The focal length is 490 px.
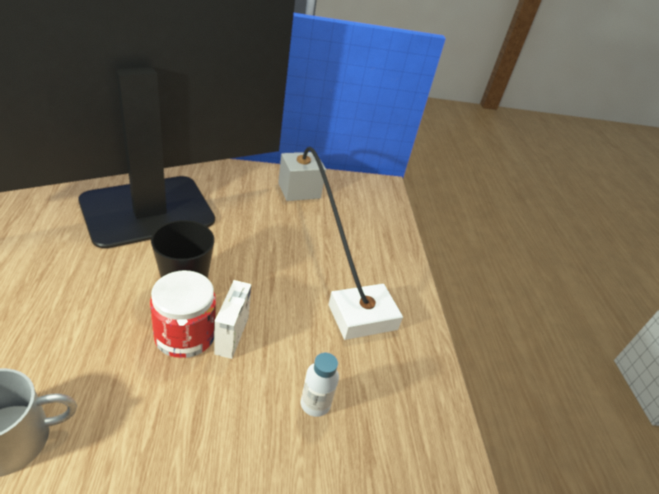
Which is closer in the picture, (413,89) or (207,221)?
(207,221)

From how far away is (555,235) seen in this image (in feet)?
7.334

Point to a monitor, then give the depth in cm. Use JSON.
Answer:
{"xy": [137, 100], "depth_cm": 76.4}

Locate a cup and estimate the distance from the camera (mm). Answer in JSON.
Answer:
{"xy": [182, 247], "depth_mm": 790}

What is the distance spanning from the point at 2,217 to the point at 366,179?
72.4 centimetres

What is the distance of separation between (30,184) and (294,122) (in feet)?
1.750

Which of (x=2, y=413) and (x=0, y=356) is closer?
(x=2, y=413)

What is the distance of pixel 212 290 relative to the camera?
68.4cm

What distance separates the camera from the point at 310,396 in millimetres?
647

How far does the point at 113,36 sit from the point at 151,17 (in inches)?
2.41

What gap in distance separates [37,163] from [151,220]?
7.98 inches

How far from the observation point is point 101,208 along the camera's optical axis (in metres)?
0.908

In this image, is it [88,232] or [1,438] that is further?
[88,232]

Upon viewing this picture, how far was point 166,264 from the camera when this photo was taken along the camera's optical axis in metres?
0.711

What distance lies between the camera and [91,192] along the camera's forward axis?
0.939m

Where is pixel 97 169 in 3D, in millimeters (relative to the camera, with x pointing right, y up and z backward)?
(-391, 131, -831)

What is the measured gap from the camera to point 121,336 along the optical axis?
72.0cm

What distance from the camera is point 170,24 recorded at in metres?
0.742

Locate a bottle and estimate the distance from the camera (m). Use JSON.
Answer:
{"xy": [320, 385], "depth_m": 0.628}

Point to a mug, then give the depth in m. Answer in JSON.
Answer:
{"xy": [30, 425], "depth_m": 0.547}

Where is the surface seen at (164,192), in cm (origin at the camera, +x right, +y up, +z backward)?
(-30.0, 9.9, -89.5)
